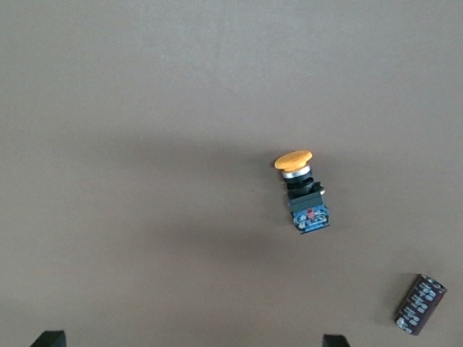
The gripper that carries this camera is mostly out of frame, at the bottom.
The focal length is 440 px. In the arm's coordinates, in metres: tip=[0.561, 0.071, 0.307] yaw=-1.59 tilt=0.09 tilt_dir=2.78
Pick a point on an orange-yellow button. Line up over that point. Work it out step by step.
Orange-yellow button: pixel (293, 161)
Where the gripper would land: (222, 184)
Offset right in the picture ≈ 0.071 m
Offset up in the picture ≈ 0.028 m
Picture right, in the arm's axes = (cos(yaw), sin(yaw)) = (cos(-1.59), sin(-1.59)) = (-0.019, -1.000)
Picture up, in the arm's axes = (-sin(yaw), cos(yaw)) = (1.000, -0.019)
Move = offset right · picture right + offset up · picture up = 0.071 · (-0.019, -1.000) + 0.028 · (1.000, -0.019) = (0.027, -0.072) m
Target = tip + move = (0.561, 0.071) + (0.027, -0.072) = (0.588, -0.001) m
Distance to move = √(0.027² + (-0.072)²) = 0.077 m
Lined up already (within 0.02 m)? 0.077 ≥ 0.02, so no
